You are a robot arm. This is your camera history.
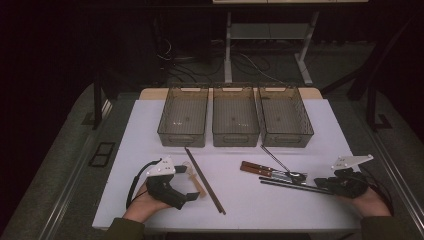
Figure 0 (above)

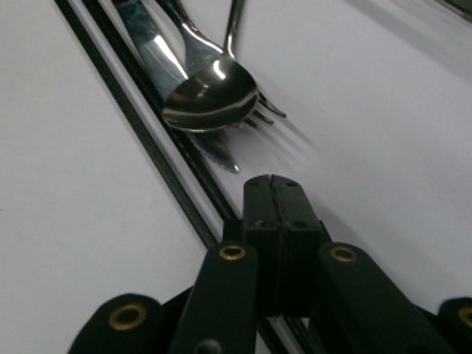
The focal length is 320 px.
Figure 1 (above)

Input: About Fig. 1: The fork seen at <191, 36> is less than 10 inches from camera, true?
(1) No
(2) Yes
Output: (2)
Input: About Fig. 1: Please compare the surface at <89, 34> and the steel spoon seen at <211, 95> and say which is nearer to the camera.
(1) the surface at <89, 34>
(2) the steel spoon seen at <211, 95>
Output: (2)
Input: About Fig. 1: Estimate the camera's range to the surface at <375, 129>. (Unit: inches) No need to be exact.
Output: 5 inches.
